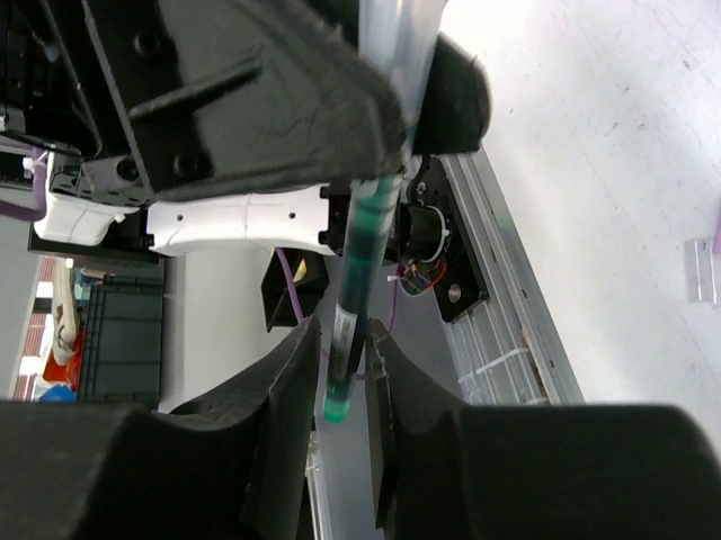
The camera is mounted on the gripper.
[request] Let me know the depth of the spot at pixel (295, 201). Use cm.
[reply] 42.7 cm.
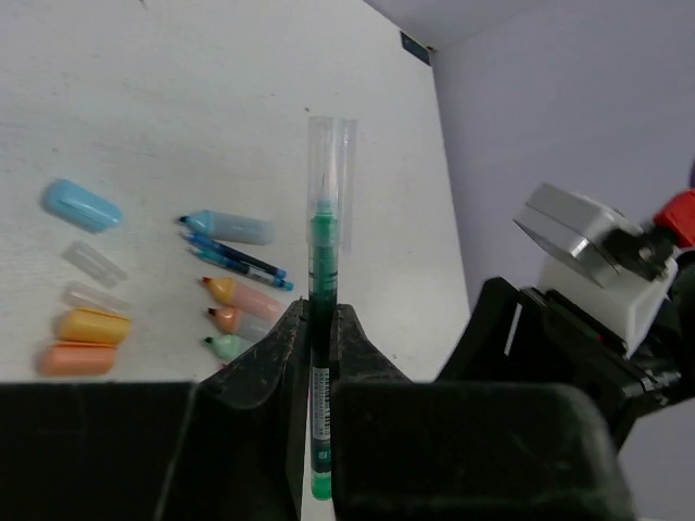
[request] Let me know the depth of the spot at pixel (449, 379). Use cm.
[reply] 24.7 cm.
